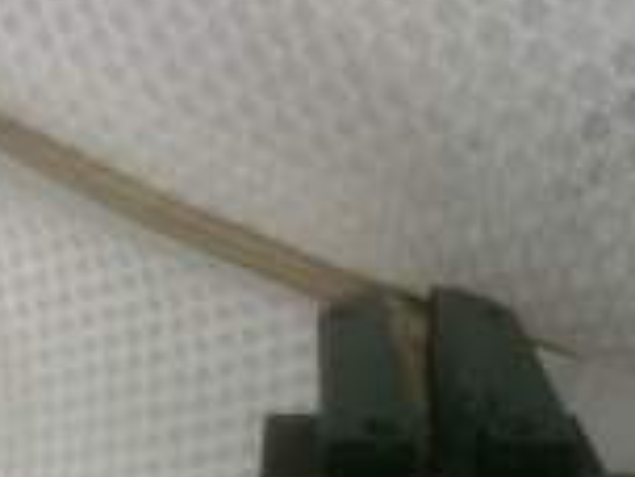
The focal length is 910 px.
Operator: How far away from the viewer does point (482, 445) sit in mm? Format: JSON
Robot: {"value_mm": 71}
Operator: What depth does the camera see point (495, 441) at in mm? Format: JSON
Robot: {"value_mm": 70}
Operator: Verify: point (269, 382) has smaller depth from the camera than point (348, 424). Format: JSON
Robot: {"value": false}
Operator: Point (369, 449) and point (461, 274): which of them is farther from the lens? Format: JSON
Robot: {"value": "point (461, 274)"}
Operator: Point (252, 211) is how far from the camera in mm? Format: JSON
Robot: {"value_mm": 131}
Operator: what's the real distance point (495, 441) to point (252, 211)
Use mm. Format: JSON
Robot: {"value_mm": 69}
